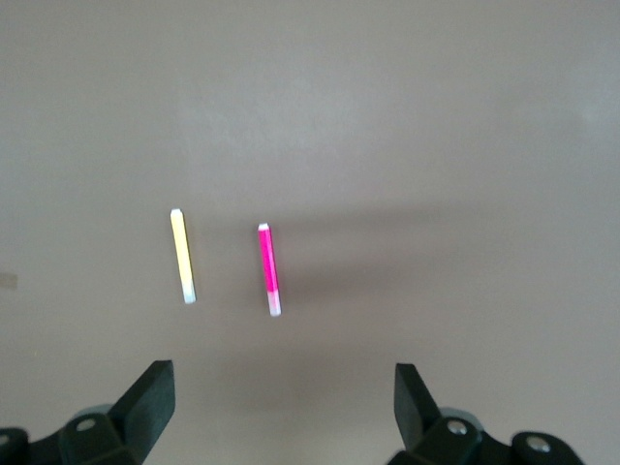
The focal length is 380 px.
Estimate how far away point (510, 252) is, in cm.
54.2
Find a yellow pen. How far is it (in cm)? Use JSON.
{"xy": [182, 256], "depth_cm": 52.4}
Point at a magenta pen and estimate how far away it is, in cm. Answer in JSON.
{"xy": [271, 268], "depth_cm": 52.8}
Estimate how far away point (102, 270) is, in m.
0.530
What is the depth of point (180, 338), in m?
0.549
